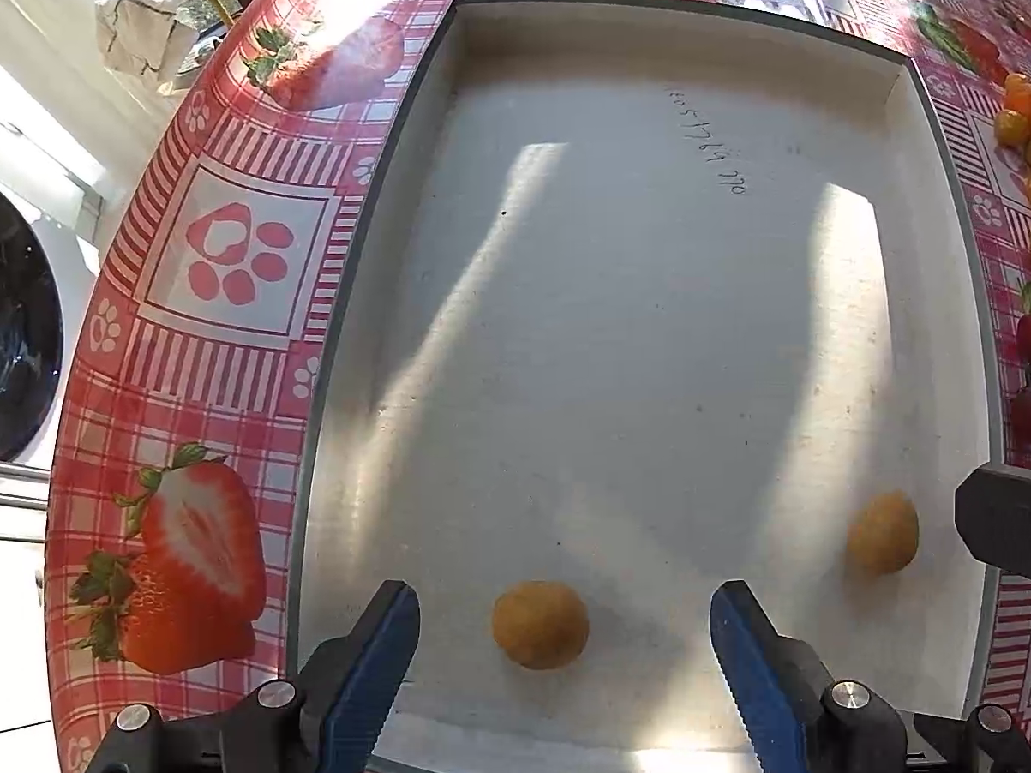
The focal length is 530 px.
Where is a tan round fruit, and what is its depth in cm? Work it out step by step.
Location: (537, 617)
Edge pixels: (492, 625), (588, 625)
Size in pixels = 588 - 492 = 96 px
Physical size ~ 2.7 cm
Distance = focal length * physical size / size in pixels = 530 * 2.7 / 96 = 14.9 cm
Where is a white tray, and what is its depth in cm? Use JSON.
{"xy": [627, 378], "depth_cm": 16.8}
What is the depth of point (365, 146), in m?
0.192
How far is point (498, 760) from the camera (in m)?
0.141
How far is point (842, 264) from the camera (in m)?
0.170
